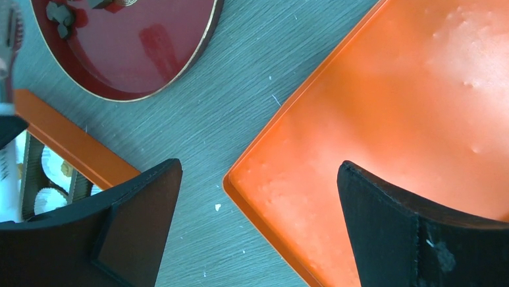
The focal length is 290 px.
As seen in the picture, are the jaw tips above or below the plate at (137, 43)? Below.
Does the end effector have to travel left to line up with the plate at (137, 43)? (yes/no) Yes.
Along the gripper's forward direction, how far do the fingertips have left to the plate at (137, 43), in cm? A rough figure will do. 23 centimeters.
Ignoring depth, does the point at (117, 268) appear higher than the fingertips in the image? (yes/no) No.
